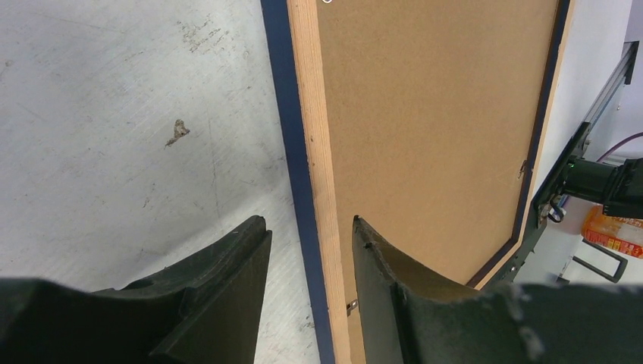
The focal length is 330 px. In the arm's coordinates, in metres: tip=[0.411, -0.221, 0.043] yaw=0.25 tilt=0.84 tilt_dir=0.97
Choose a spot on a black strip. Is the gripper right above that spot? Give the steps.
Black strip: pixel (286, 96)
Spot straight below the gripper: (270, 200)
Error right in the picture ≈ 0.008 m
Error up in the picture ≈ 0.054 m
Picture right, in the arm's axes = (cos(yaw), sin(yaw)) = (cos(0.25), sin(0.25)) = (0.969, 0.247)
Picture up, in the arm's axes = (-sin(yaw), cos(yaw)) = (-0.247, 0.969)
Move = error right × picture right + error up × picture up = 0.008 × (0.969, 0.247) + 0.054 × (-0.247, 0.969) = (-0.006, 0.054) m
Target = tip + move = (0.411, -0.221) + (-0.006, 0.054) = (0.405, -0.167) m
Length of the move = √((-0.006)² + 0.054²) = 0.054 m
Lined up (within 0.02 m)? 0.054 ≥ 0.02, so no
